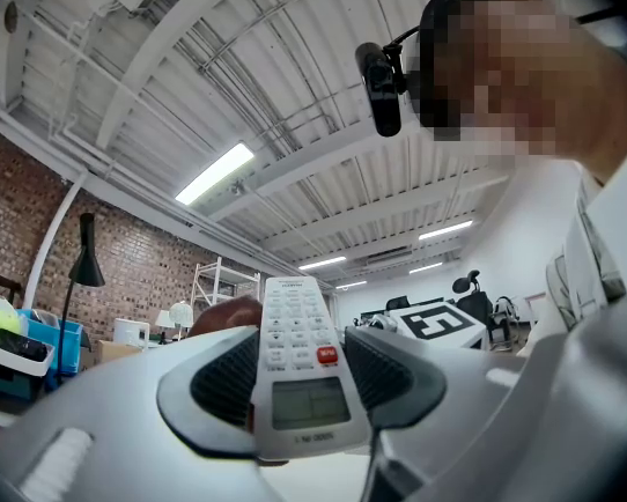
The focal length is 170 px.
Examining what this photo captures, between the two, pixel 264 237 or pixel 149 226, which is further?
pixel 264 237

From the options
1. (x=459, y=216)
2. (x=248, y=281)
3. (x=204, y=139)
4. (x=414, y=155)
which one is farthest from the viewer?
(x=459, y=216)

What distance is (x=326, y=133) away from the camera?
183.7 centimetres

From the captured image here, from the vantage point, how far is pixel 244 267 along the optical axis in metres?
3.705

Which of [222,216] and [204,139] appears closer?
[204,139]

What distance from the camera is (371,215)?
3108 mm

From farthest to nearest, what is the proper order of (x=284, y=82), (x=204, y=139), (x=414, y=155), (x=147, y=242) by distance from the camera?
1. (x=414, y=155)
2. (x=147, y=242)
3. (x=204, y=139)
4. (x=284, y=82)

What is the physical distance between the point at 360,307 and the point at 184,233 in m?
5.277

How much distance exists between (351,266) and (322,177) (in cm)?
345.3

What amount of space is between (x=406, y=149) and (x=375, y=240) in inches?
104.61

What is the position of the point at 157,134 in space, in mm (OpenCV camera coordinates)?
(-1824, -1384, 1367)

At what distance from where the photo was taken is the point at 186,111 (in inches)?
49.44

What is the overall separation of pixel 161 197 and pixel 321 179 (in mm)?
2333

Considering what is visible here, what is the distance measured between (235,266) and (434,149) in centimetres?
410.7

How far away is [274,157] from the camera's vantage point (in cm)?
204.3

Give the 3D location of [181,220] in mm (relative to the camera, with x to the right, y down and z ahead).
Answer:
(-2219, -505, 2449)

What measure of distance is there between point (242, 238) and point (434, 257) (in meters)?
5.559

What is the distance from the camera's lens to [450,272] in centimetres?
482.7

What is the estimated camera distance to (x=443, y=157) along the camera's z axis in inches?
88.17

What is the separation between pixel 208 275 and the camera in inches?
102.62

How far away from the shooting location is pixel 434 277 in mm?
4986

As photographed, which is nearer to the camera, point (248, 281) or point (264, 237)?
point (248, 281)

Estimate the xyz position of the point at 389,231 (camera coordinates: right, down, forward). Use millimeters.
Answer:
(1869, -458, 4177)
